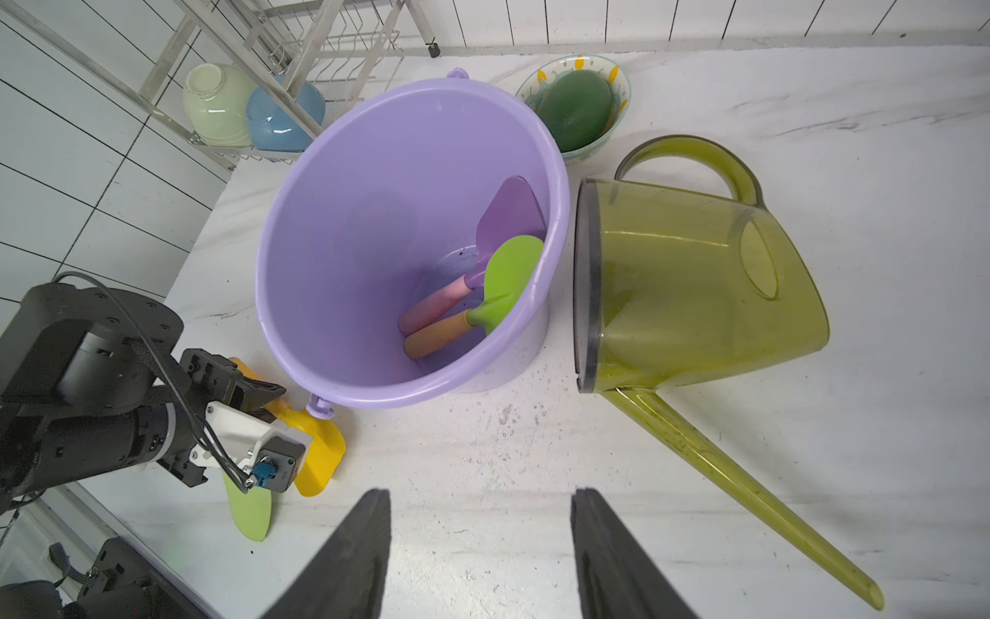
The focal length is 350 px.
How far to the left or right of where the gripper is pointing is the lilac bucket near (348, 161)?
Left 108 mm

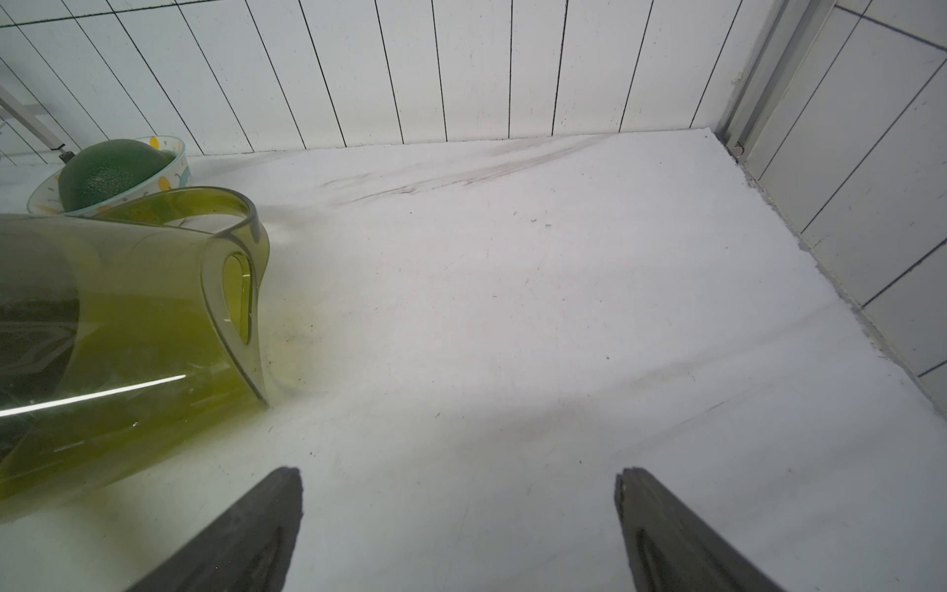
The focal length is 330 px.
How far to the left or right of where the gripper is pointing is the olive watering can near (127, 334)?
Left 143 mm

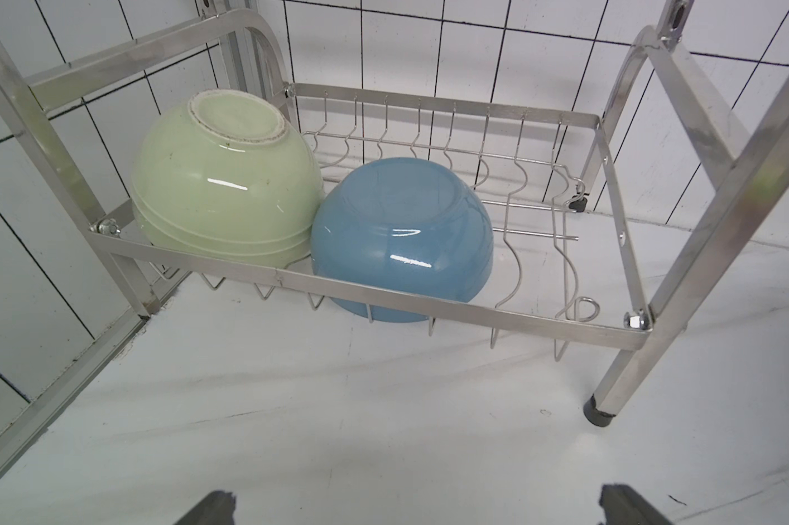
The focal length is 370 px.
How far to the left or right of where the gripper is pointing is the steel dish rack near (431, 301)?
Right 16 mm

